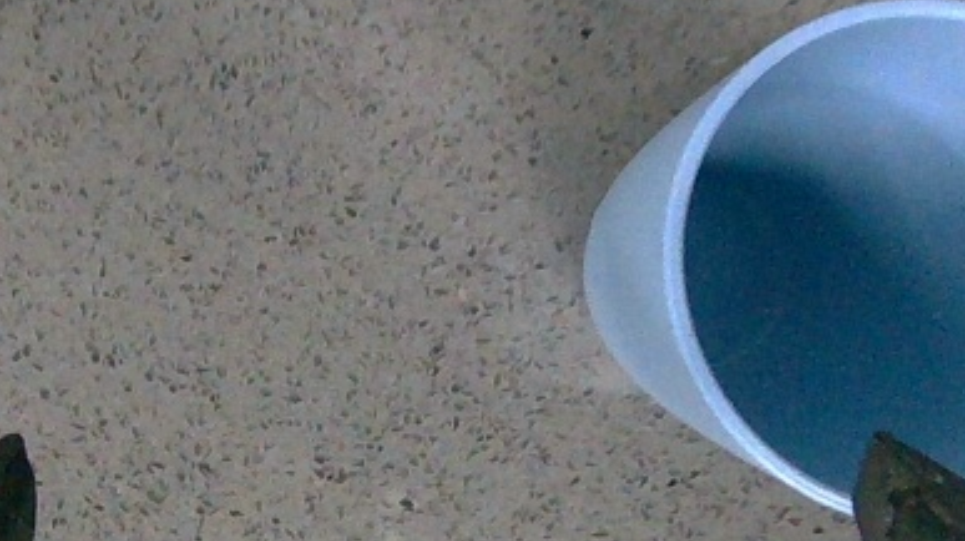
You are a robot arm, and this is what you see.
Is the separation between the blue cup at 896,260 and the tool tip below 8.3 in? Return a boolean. true
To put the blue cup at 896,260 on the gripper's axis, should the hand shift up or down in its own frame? down
